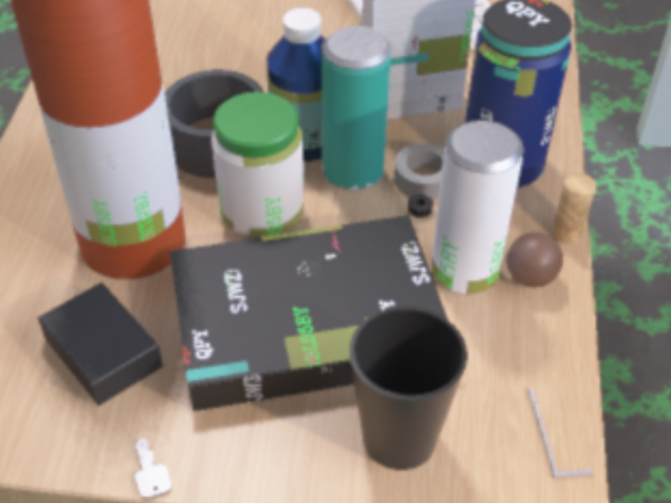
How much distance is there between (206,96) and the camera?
35.17 inches

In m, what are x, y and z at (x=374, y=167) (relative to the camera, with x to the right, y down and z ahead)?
(0.032, -0.070, 0.830)

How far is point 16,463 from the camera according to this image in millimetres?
660

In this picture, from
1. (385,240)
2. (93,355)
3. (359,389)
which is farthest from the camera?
(385,240)

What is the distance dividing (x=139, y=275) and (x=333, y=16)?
0.393 metres

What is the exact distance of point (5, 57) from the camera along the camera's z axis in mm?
2172

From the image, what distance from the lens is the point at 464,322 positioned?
74.8 centimetres

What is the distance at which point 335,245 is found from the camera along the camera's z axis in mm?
760

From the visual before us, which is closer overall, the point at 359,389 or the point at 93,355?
the point at 359,389

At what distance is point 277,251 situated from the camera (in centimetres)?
75.5

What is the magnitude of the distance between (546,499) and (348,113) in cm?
33.0

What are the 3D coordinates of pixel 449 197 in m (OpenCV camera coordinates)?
(0.081, -0.038, 0.702)

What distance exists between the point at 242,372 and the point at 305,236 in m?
0.137

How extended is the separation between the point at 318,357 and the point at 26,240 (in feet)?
0.927

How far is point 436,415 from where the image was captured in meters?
0.607

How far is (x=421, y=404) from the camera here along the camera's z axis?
1.923ft

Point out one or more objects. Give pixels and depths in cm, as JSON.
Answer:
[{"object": "cup", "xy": [404, 365], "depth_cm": 66.1}, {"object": "jar", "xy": [257, 165], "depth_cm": 74.5}, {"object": "key", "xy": [152, 473], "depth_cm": 65.2}, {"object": "can", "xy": [475, 206], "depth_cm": 69.3}]

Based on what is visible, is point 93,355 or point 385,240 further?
point 385,240
